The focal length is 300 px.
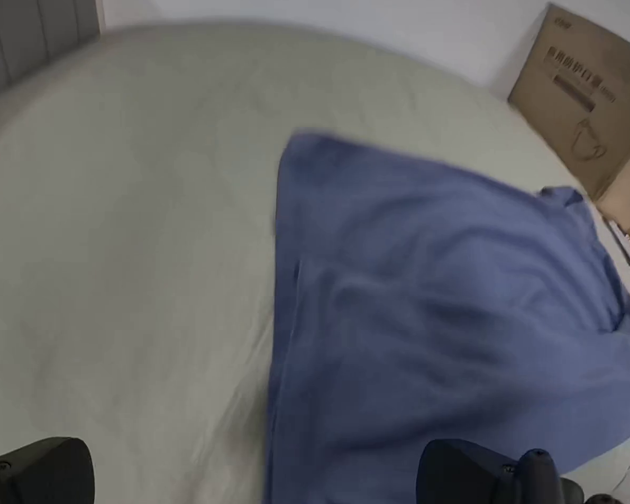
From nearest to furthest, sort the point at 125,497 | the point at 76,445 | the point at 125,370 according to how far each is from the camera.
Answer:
1. the point at 76,445
2. the point at 125,497
3. the point at 125,370

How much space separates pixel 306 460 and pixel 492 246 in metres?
0.275

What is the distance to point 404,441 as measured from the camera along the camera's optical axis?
0.158m

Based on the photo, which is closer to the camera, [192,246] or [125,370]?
[125,370]

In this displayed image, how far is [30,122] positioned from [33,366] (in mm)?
422

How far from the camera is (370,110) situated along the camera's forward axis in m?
0.430

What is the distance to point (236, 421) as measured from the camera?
0.477ft

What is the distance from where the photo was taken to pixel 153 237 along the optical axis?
208 millimetres

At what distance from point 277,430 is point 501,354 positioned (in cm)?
18.3

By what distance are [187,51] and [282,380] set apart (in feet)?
2.201

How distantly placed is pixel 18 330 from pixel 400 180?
14.63 inches

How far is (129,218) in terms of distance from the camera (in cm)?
21.4

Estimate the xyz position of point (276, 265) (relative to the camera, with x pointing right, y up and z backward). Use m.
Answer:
(-0.027, -0.010, -0.216)

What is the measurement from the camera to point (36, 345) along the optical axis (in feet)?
0.435

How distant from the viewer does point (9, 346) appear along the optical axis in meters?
0.124

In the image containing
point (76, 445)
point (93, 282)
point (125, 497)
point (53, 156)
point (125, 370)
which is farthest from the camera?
point (53, 156)

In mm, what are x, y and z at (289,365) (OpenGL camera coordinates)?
(-15, -69, -173)

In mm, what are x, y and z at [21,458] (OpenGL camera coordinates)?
(-65, -45, -33)

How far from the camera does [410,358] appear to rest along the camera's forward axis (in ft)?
0.634

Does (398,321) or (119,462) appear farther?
(398,321)

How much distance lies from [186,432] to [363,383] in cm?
11.1

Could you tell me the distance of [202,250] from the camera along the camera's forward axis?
21.0cm

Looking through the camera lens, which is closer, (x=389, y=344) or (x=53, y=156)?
(x=389, y=344)
